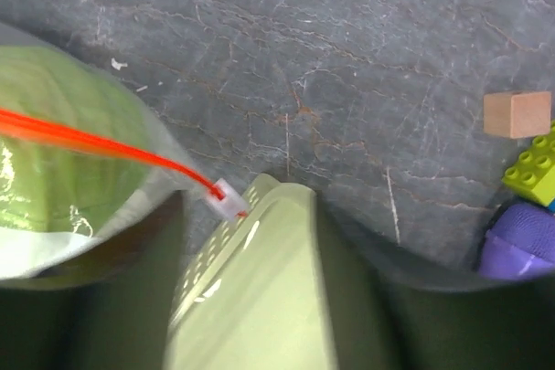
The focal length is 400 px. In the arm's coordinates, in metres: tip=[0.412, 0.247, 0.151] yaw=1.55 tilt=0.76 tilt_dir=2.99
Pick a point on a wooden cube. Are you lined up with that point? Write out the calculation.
Wooden cube: pixel (516, 110)
Where the gripper would land if it went straight down: (228, 148)
Offset right in the image ≈ 0.197 m
Offset up in the image ≈ 0.029 m
Image right, in the arm's axes = (cos(yaw), sin(yaw)) = (cos(1.55), sin(1.55)) = (0.021, 1.000)
Image up, in the arm's axes = (-sin(yaw), cos(yaw)) = (-1.000, 0.021)
Move = offset right × image right + offset up × image up = 0.197 × (0.021, 1.000) + 0.029 × (-1.000, 0.021) = (-0.025, 0.198) m
Target = tip + move = (0.412, 0.247) + (-0.025, 0.198) = (0.387, 0.445) m
Length of the move = √((-0.025)² + 0.198²) = 0.200 m
Lined up (within 0.02 m)? 0.200 ≥ 0.02, so no
